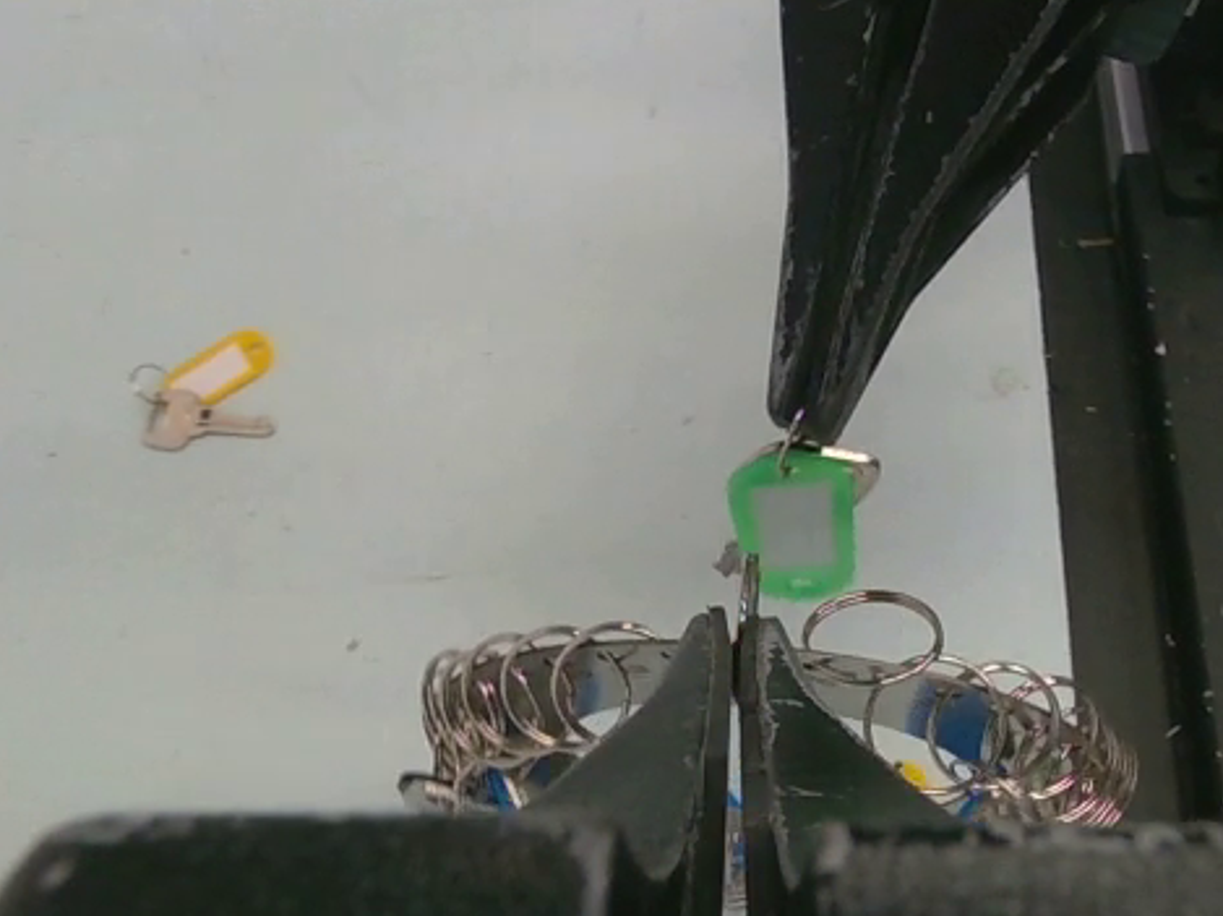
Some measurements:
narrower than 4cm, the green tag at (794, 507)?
yes

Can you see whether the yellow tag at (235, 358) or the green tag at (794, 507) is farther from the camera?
the yellow tag

